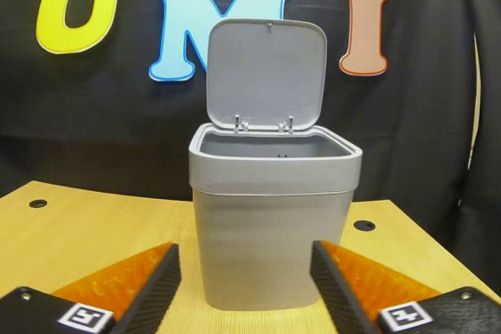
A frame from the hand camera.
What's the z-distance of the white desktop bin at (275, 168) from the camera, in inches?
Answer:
The depth is 11.0 in.
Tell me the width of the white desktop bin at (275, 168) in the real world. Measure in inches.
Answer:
About 7.3 in, judging by the image.
